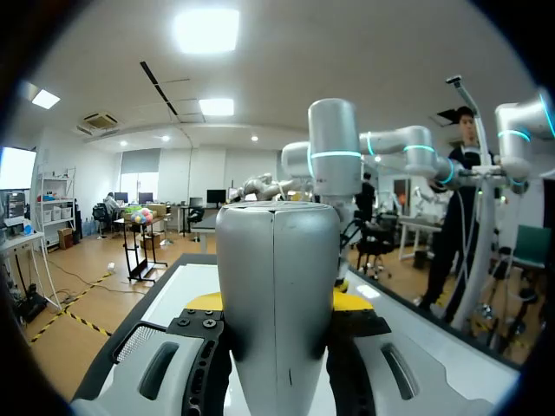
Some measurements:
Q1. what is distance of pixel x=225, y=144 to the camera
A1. 459 cm

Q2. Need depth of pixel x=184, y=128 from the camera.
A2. 330 cm

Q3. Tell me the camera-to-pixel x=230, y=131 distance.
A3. 375 cm

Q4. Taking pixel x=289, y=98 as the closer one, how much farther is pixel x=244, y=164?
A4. 220 cm

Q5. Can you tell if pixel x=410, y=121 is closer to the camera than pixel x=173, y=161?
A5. yes

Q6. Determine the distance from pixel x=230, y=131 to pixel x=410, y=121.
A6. 386 cm

